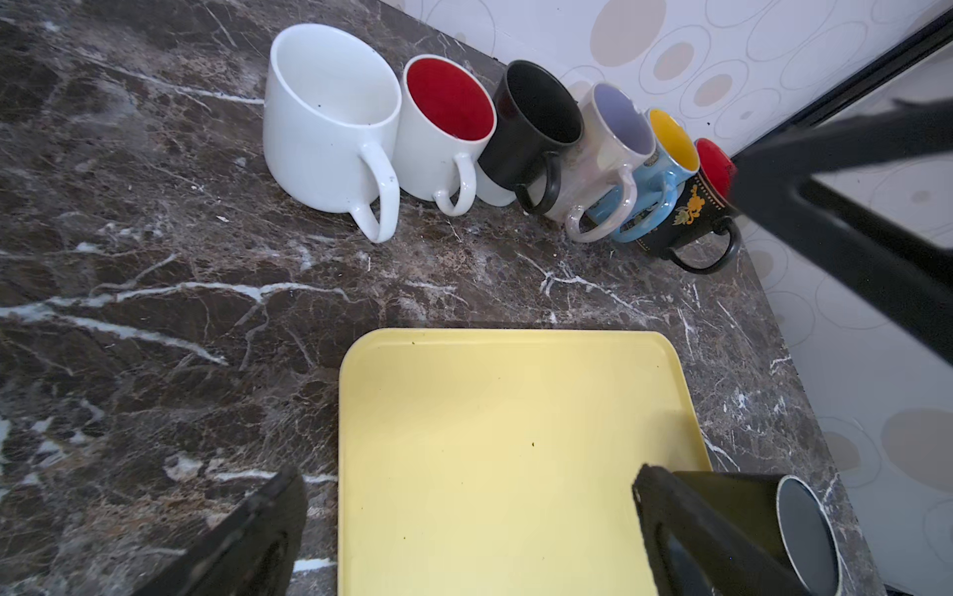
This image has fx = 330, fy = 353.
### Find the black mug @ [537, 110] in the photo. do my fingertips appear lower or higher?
Lower.

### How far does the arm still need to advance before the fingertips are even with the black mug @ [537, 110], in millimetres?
322 millimeters.

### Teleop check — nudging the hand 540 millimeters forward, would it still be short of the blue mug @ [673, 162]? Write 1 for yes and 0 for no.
0

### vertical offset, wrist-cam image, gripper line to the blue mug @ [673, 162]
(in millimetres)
Up: 50 millimeters.

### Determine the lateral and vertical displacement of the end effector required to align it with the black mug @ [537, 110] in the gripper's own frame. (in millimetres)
Right: 71 millimeters; up: 95 millimeters.

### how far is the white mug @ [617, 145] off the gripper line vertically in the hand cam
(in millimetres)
Up: 68 millimeters.

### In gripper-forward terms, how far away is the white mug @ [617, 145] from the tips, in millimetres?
271 millimeters.

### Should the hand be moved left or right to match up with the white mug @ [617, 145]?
Right.

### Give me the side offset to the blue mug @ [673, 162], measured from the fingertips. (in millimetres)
Right: 215 millimeters.

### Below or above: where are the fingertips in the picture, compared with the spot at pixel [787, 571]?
Above.

